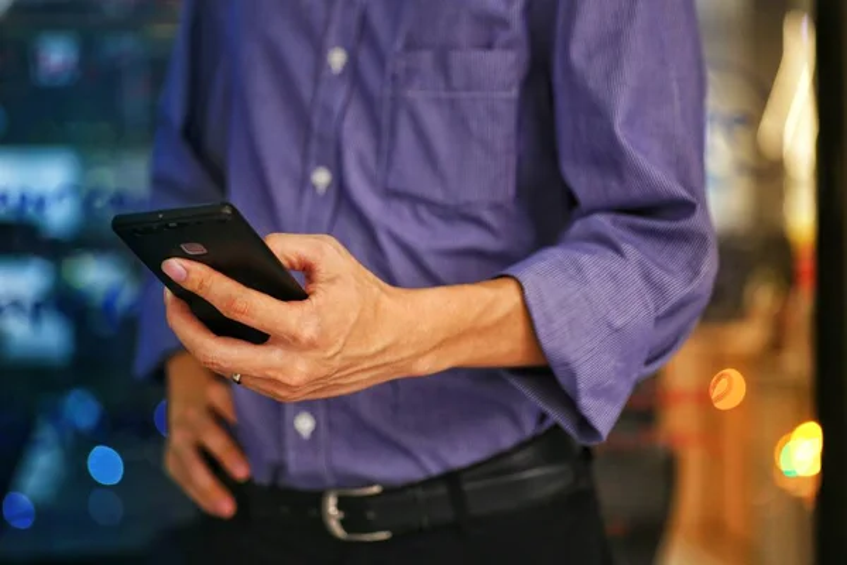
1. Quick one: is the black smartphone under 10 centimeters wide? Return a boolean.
True
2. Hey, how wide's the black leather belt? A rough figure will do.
4 centimeters.
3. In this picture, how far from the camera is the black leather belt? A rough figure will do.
127 centimeters.
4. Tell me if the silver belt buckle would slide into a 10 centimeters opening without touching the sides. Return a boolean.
True
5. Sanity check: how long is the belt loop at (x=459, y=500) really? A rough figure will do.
5 centimeters.
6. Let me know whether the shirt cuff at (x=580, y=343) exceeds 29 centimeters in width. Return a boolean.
False
